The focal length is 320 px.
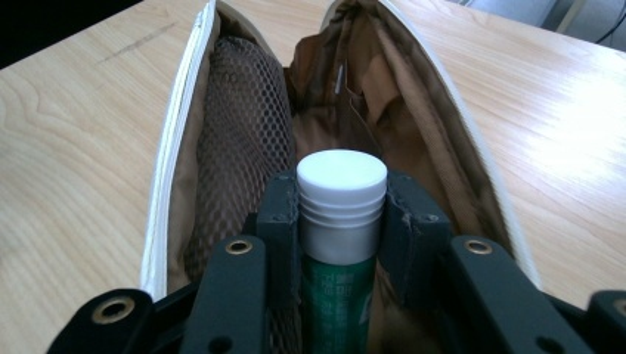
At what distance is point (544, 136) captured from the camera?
0.734 ft

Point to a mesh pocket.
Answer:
(244, 133)

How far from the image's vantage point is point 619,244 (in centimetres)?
17.7

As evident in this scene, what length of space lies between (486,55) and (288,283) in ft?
0.95

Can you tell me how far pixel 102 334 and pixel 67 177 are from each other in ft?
0.74

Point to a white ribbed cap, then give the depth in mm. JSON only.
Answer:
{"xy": [340, 193], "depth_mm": 82}

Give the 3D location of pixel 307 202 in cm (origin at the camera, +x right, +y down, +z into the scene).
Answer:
(-0.1, 0.7, 8.7)

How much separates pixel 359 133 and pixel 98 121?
21.8cm

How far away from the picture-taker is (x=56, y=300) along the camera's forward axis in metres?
0.18

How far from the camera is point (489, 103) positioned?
24.5 centimetres

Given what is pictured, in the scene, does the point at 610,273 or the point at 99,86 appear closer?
the point at 610,273

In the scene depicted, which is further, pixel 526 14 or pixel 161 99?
pixel 526 14

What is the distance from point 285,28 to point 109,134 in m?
0.19

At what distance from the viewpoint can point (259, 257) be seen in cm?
6.7

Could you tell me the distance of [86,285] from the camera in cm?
18.0

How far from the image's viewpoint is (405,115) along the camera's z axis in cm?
12.3

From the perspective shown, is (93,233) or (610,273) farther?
(93,233)

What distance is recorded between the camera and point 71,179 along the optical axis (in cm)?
22.5

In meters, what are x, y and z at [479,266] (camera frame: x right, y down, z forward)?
(0.033, 0.018, 0.064)
